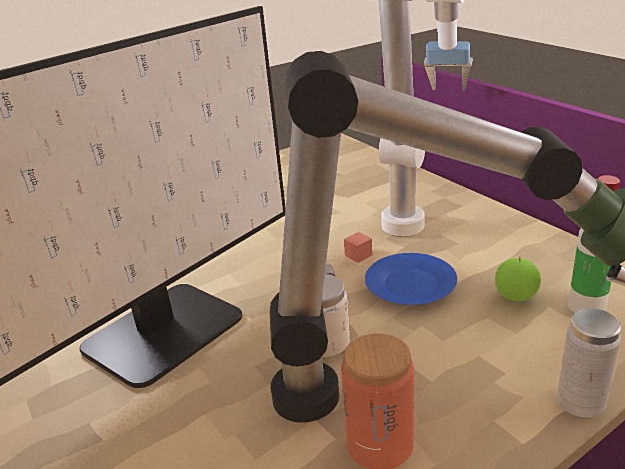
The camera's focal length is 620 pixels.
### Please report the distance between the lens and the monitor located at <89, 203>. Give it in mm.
868

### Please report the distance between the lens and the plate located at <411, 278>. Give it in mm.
1110

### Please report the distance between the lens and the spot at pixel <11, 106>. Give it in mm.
756

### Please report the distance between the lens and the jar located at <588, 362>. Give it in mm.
751

